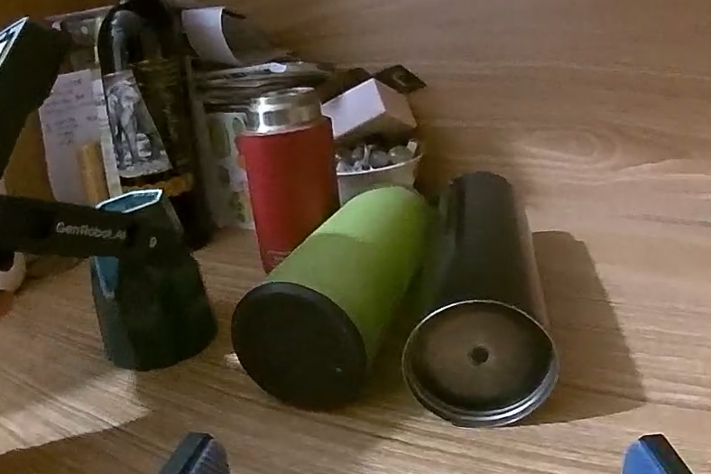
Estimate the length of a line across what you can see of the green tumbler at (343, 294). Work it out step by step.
Real size ≈ 5.9 cm
Edge pixels: (278, 264), (391, 316)
Apparent size = √((391 - 278)² + (316 - 264)²) = 124 px
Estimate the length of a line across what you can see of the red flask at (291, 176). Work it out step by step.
Real size ≈ 5.8 cm
Edge pixels: (248, 185), (335, 167)
Apparent size = √((335 - 248)² + (185 - 167)²) = 89 px
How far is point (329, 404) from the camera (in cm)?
25.4
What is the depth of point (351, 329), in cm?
23.4
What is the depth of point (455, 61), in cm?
46.7
